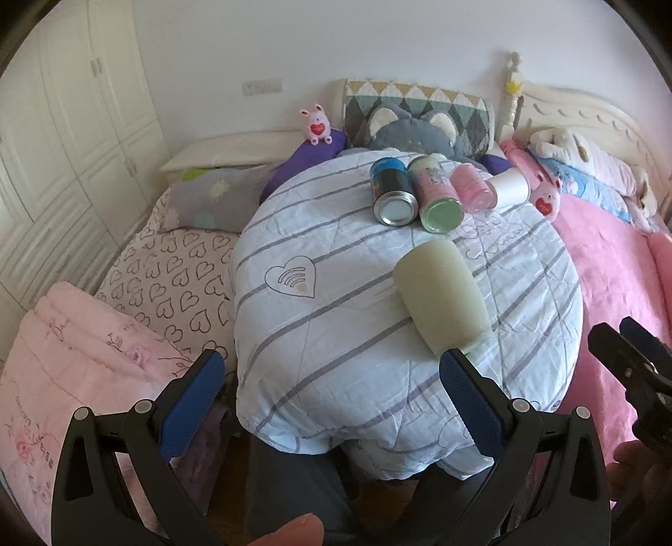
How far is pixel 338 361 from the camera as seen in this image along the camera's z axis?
24.5 cm

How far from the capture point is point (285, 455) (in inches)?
12.78

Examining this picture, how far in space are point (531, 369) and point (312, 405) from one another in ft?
0.798

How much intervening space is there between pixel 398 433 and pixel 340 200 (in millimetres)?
348

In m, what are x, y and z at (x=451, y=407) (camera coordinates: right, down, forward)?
(0.115, 0.125, 0.204)

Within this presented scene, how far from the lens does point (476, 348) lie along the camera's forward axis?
237mm

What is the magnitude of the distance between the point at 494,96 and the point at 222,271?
59.06 inches

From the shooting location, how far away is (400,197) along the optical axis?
0.331m

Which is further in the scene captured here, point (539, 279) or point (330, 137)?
point (330, 137)

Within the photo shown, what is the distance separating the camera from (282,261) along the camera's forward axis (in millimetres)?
333

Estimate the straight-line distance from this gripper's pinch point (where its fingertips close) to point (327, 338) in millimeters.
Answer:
134

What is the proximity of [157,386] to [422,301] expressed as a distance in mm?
548

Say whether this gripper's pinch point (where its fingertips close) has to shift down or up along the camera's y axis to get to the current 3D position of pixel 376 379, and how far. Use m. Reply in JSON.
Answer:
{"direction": "down", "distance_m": 0.064}

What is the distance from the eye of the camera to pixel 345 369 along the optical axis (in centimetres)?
24.0

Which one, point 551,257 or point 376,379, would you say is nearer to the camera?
point 376,379

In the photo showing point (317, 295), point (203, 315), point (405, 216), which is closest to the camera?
point (317, 295)

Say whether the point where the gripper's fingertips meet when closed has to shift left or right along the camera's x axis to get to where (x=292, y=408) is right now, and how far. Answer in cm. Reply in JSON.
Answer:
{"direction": "left", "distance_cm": 4.1}

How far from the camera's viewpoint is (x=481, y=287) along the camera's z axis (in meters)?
0.288

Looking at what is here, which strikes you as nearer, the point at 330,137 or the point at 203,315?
the point at 203,315

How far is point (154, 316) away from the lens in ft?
2.629

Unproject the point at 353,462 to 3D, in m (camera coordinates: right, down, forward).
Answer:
(0.041, 0.325, 0.366)

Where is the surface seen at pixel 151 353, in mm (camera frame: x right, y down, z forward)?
(-457, 199, 527)

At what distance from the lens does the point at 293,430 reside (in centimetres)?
30.2

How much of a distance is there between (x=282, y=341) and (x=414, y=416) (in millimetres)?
155

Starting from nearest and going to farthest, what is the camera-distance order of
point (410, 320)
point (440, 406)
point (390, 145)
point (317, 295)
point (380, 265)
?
point (440, 406) → point (410, 320) → point (317, 295) → point (380, 265) → point (390, 145)

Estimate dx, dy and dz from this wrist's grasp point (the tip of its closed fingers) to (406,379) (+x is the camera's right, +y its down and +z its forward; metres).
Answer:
(0.074, 0.065, 0.097)

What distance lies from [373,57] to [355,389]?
1.354 m
